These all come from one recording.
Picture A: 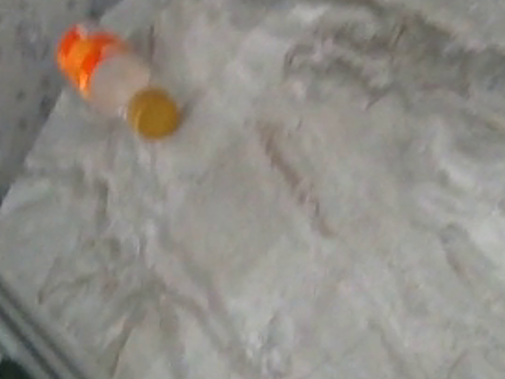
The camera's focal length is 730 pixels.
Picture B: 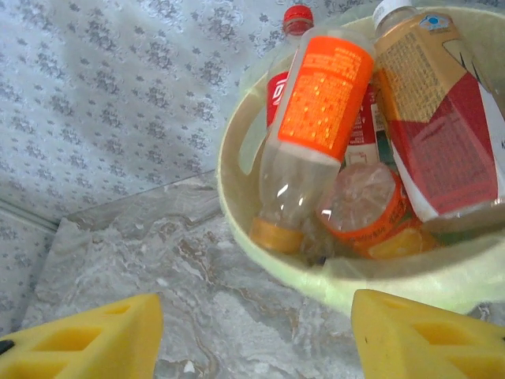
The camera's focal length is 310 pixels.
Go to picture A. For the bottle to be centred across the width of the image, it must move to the right.
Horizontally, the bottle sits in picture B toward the right.
